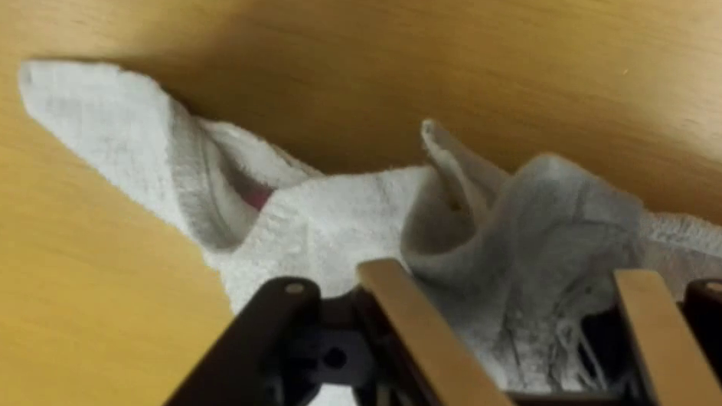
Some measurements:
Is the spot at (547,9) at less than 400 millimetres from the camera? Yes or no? yes
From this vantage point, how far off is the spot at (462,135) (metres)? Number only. 0.268
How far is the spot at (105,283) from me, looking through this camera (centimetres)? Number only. 35.9
